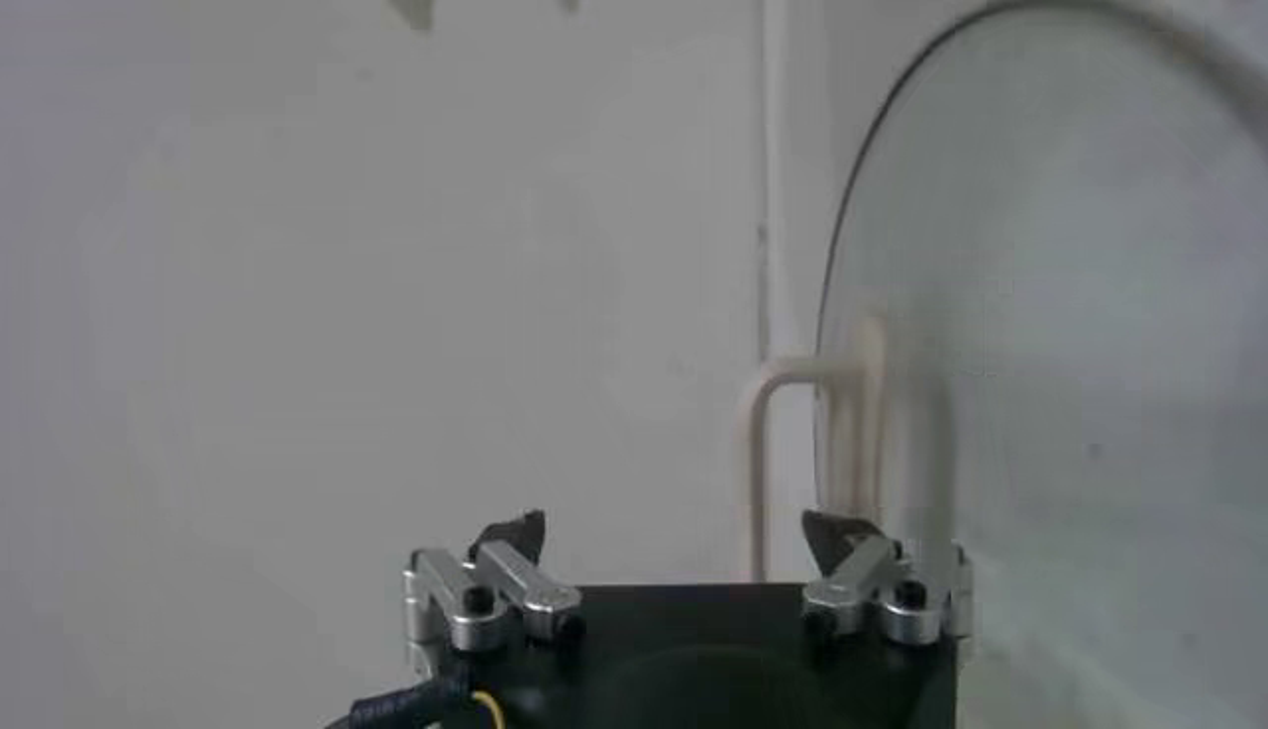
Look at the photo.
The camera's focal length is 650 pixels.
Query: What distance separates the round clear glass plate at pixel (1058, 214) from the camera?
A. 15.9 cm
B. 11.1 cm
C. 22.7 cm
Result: A
